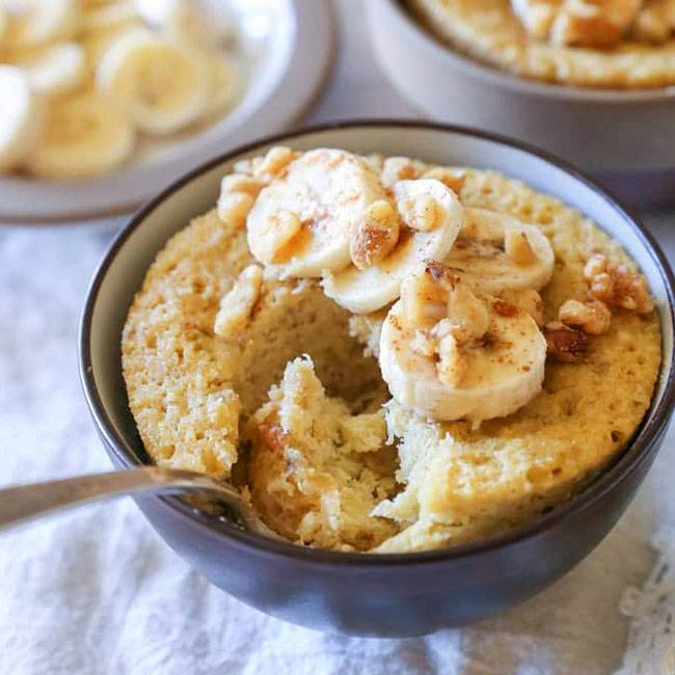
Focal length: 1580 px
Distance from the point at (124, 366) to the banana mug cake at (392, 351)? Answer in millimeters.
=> The 3D distance between the banana mug cake at (392, 351) and the point at (124, 366) comes to 57 millimeters.
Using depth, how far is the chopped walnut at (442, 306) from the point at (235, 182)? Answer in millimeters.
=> The estimated distance from the point at (235, 182) to the chopped walnut at (442, 306) is 65 millimeters.
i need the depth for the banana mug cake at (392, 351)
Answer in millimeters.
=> The banana mug cake at (392, 351) appears at a camera distance of 287 millimeters.
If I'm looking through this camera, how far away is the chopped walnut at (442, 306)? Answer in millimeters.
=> By my estimate, the chopped walnut at (442, 306) is 288 millimeters from the camera.
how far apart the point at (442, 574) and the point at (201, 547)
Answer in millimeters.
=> The point at (442, 574) and the point at (201, 547) sit about 44 millimeters from each other.
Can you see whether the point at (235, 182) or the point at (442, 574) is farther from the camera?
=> As for the point at (235, 182) and the point at (442, 574), the farther away is the point at (235, 182).
